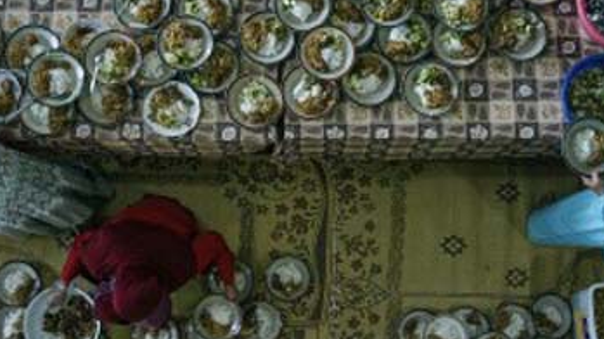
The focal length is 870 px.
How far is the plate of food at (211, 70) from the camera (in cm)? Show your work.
Edges: (236, 50), (196, 91)
Physical span ≈ 23.6 cm
Span in the image = √((236 - 196)² + (91 - 50)²) = 57 px
Distance = focal length × physical span / span in the image = 870 × 23.6 / 57 = 360.2 cm
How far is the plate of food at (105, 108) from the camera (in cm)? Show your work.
Edges: (77, 105), (133, 105)
Physical span ≈ 22.8 cm
Span in the image = 133 - 77 = 56 px
Distance = focal length × physical span / span in the image = 870 × 22.8 / 56 = 354.2 cm
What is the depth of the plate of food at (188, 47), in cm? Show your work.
Edges: (156, 44), (214, 44)
Physical span ≈ 23.9 cm
Span in the image = 214 - 156 = 58 px
Distance = focal length × physical span / span in the image = 870 × 23.9 / 58 = 358.5 cm
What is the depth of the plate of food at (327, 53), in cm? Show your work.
Edges: (299, 52), (356, 52)
Physical span ≈ 23.3 cm
Span in the image = 356 - 299 = 57 px
Distance = focal length × physical span / span in the image = 870 × 23.3 / 57 = 355.6 cm
